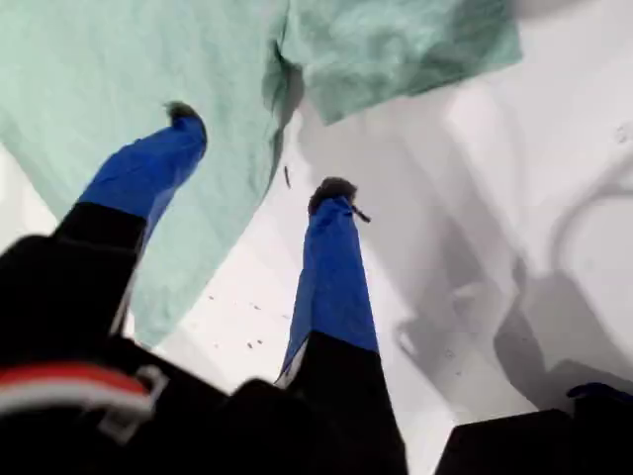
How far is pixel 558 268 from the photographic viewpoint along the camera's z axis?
0.205 metres

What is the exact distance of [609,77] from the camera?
0.577ft

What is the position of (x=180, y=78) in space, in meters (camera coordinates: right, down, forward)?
(-0.075, -0.090, 0.277)

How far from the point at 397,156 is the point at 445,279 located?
63mm

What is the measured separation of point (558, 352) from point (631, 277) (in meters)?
0.045

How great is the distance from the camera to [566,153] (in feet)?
0.626

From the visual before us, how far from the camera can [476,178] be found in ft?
0.696

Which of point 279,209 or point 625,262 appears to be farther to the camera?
point 279,209

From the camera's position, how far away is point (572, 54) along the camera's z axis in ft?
0.590

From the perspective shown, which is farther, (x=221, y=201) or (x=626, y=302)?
(x=221, y=201)

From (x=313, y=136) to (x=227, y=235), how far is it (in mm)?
86

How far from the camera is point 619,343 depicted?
0.200m

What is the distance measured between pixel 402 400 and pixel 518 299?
0.089 meters

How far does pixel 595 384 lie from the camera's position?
0.687ft

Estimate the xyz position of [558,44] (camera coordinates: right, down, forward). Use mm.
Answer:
(91, -72, 181)

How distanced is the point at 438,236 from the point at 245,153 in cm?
11.3

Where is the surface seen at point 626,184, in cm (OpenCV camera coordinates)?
(11.7, -2.0, 18.3)

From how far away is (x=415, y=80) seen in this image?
0.677ft

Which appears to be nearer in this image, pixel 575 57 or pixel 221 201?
pixel 575 57

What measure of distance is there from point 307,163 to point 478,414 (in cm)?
15.4

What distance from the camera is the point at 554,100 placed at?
0.615ft
